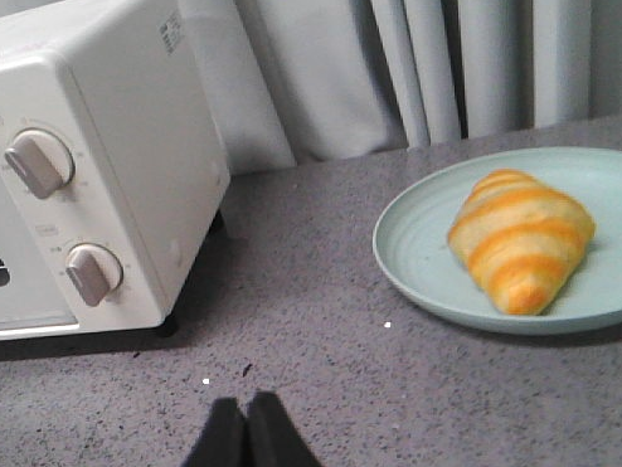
Is the pixel column number of the bread at (519,241) higher than that of the image's centre column?
[A] no [B] yes
Answer: B
Which appears later when sweeping across the photo from right to left, the knobs at (39,161) or the bread at (519,241)?
[A] the bread [B] the knobs
Answer: B
In a Cartesian frame with y pointing up over the image, would subtracting the y of the knobs at (39,161) from the y of the bread at (519,241) give a negative or positive number?
[A] positive [B] negative
Answer: B
Of the left or right border of the picture, which does the pale green plate at (417,256) sit away from?
[A] left [B] right
Answer: A
